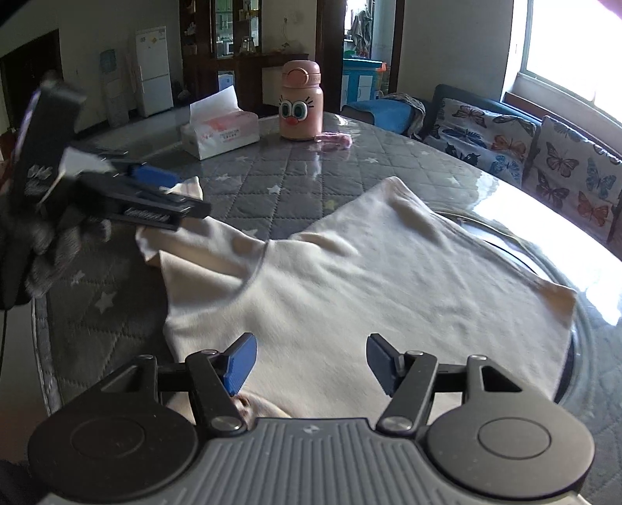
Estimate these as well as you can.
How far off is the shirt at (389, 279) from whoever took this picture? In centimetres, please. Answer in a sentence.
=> The shirt at (389, 279) lies at roughly 25.5 centimetres from the camera.
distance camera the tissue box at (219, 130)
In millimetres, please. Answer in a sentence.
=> Measured from the camera, the tissue box at (219, 130) is 444 millimetres away.
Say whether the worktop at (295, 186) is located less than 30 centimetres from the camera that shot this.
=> no
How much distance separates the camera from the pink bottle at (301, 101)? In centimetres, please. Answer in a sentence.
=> Relative to the camera, the pink bottle at (301, 101) sits at a depth of 46.6 centimetres.
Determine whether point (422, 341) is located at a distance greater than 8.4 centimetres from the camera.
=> yes
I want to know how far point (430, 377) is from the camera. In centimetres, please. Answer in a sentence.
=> The distance between the lens and point (430, 377) is 7.3 centimetres.
